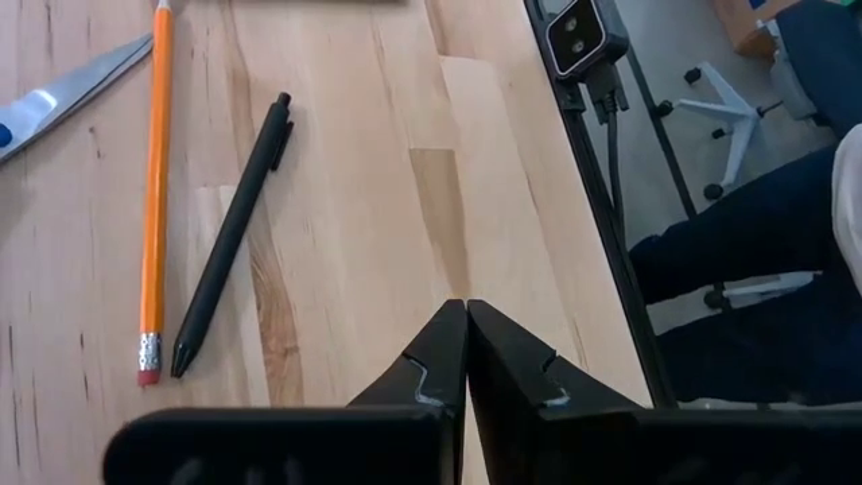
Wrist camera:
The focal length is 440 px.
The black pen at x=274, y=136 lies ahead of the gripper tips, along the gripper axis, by 12.4 centimeters.
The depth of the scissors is 17.8 centimeters.
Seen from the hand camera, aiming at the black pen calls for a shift up.
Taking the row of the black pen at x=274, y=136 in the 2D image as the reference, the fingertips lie below it.
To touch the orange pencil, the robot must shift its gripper 14.1 centimeters to the left, 8.2 centimeters up and 13.4 centimeters forward.
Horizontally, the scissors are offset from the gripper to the left.
